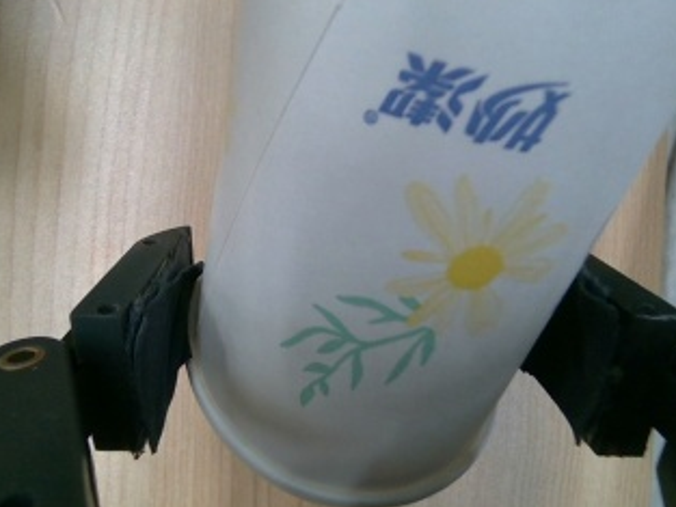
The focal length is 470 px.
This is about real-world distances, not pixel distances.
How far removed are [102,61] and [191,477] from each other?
131 millimetres

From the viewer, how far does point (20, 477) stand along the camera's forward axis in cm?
4.2

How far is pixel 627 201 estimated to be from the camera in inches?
6.72

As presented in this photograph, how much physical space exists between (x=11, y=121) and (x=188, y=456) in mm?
115

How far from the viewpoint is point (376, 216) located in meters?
0.054

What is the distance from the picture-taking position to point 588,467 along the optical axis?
164 millimetres

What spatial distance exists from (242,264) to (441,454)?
0.042 metres

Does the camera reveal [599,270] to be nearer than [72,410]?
No

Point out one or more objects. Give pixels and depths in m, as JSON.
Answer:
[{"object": "cup", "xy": [402, 242], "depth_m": 0.055}]

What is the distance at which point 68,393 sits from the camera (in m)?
0.053

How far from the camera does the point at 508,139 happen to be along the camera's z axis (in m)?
0.050

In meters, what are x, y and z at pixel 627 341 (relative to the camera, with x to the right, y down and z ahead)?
(0.040, 0.012, 0.069)

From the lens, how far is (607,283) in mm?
76

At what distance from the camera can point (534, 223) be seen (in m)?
0.056

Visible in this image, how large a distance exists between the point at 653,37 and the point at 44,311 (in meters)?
0.151

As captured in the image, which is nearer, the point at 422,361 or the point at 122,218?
the point at 422,361

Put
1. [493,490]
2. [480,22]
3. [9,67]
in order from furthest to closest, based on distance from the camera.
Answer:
[493,490] → [9,67] → [480,22]

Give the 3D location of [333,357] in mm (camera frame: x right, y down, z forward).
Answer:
(-1, 13, 61)
